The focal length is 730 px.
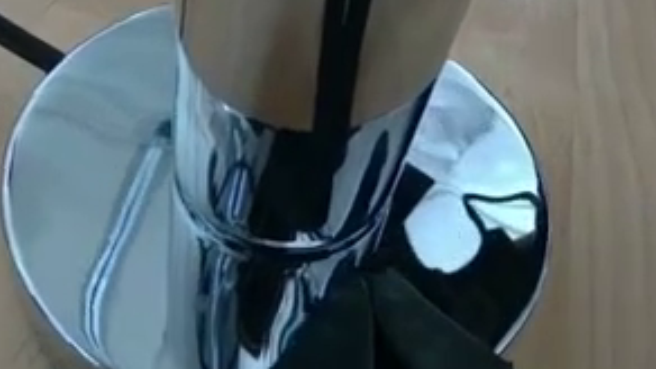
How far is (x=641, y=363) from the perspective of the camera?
0.606ft

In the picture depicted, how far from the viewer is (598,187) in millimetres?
219

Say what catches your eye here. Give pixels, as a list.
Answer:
- round chrome base disc (84,223)

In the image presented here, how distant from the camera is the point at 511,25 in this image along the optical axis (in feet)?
0.847

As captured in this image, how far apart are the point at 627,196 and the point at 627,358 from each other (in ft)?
0.178

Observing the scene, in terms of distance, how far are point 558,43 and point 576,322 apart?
0.359 ft

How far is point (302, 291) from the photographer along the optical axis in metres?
0.127

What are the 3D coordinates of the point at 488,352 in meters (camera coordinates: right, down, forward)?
(0.017, 0.018, 0.079)

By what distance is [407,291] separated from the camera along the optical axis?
9.9cm

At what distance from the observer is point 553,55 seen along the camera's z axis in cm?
25.2

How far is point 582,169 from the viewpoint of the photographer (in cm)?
22.2

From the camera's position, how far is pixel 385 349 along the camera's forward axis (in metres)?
0.084

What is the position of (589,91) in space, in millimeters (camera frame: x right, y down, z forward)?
(87, -31, 244)
